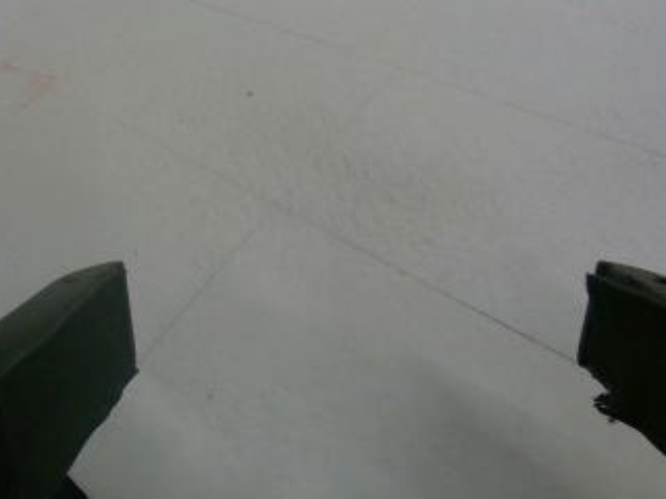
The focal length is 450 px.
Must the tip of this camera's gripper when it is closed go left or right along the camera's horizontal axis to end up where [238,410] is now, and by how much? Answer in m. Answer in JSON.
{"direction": "left", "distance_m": 0.033}

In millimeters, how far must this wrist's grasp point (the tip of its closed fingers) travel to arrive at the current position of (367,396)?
46

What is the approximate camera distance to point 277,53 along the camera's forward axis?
0.224 m

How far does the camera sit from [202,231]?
172 millimetres

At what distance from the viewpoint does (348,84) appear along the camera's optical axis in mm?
208

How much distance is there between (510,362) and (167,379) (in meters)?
0.109

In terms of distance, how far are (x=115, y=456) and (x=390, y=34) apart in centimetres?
21.5

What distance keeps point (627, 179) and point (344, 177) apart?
106 millimetres

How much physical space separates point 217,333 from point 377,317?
0.054 metres

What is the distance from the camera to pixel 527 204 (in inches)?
6.68

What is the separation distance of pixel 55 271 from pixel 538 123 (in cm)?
20.1

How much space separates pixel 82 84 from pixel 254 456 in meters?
0.201

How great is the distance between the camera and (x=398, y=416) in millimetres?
136

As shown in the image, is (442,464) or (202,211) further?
(202,211)

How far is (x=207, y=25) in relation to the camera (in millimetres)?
241

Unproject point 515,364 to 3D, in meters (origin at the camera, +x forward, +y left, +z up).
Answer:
(0.141, -0.056, -0.036)

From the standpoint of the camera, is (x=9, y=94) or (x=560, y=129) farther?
(x=9, y=94)

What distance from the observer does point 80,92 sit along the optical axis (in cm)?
22.1

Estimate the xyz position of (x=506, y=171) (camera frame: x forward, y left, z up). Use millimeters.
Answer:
(178, -67, 30)

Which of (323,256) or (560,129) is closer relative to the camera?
(323,256)

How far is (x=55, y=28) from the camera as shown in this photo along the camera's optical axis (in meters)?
0.253

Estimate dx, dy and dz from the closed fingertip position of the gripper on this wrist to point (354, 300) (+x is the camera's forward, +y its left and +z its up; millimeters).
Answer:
(42, -3, -9)

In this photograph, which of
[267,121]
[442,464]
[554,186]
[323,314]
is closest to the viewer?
[442,464]

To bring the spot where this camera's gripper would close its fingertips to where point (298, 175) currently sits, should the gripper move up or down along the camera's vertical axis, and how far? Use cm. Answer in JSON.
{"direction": "up", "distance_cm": 3.8}

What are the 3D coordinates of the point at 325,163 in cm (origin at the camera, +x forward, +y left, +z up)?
(18.5, 0.3, 3.5)

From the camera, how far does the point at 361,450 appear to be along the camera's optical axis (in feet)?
0.433

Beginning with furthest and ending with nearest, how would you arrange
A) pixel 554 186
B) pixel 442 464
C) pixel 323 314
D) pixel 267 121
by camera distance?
pixel 267 121 → pixel 554 186 → pixel 323 314 → pixel 442 464
